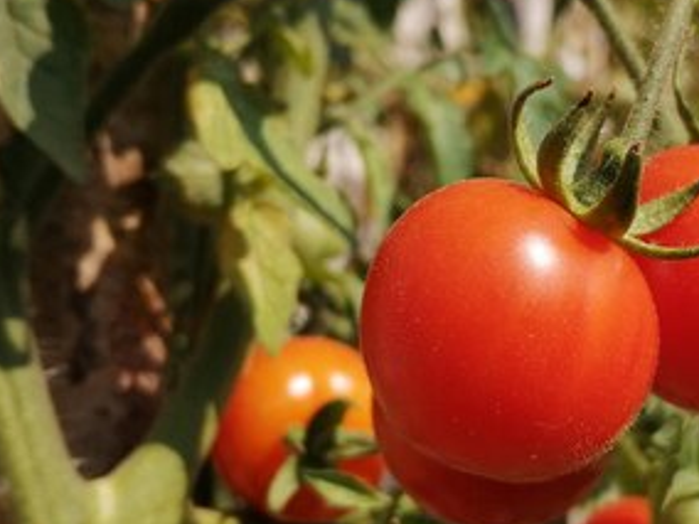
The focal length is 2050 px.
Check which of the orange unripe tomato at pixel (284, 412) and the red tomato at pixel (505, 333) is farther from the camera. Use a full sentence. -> As for the orange unripe tomato at pixel (284, 412) and the red tomato at pixel (505, 333), the farther away is the orange unripe tomato.
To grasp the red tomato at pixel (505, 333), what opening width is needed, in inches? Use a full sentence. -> The real width of the red tomato at pixel (505, 333) is roughly 1.6 inches.
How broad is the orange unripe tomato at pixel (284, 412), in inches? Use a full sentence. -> Width-wise, the orange unripe tomato at pixel (284, 412) comes in at 1.3 inches.
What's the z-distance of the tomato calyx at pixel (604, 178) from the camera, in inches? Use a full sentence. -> The camera sees the tomato calyx at pixel (604, 178) at a depth of 11.0 inches.
